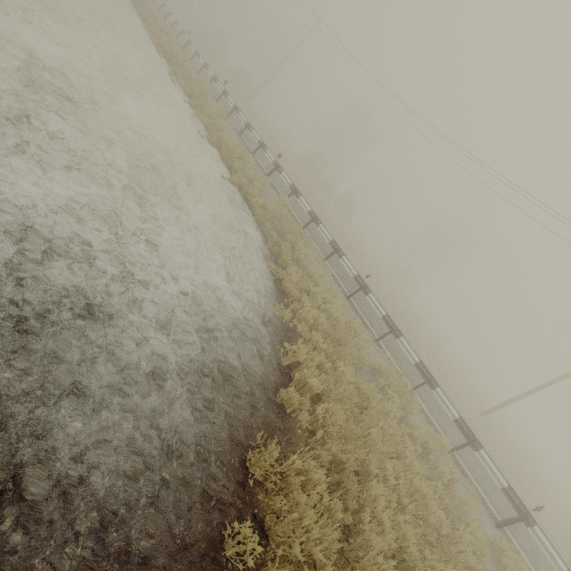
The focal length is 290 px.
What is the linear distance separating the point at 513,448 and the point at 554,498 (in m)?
4.16

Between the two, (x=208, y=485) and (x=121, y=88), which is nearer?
(x=208, y=485)

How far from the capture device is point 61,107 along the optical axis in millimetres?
5648

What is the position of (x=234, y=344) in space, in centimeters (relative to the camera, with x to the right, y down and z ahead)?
(-86, 99, 478)

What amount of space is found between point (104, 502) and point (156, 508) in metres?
0.44

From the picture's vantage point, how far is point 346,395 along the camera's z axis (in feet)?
17.4

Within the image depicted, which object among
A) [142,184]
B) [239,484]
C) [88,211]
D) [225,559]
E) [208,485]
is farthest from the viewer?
[142,184]

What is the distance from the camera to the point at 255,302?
6.27 m

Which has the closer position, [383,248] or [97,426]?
[97,426]

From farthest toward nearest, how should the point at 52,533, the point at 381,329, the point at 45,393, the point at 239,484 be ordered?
the point at 381,329, the point at 239,484, the point at 45,393, the point at 52,533

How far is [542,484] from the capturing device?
21188mm

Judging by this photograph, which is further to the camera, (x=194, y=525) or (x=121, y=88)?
(x=121, y=88)

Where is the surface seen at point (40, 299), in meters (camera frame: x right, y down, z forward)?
(-2.52, 0.14, 2.93)

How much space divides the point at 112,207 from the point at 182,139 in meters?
6.83

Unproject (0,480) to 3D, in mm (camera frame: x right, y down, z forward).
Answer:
(-1941, 1328, 1944)

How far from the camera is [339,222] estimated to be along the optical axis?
31.4 meters

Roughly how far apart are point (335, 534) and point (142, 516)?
6.90 feet

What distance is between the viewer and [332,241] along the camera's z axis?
41.6 feet

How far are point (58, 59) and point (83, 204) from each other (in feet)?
18.4

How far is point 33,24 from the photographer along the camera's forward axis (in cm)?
714

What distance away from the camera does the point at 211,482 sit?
2990 mm

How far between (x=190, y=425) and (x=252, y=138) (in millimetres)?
19343

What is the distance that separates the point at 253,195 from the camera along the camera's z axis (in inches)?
410
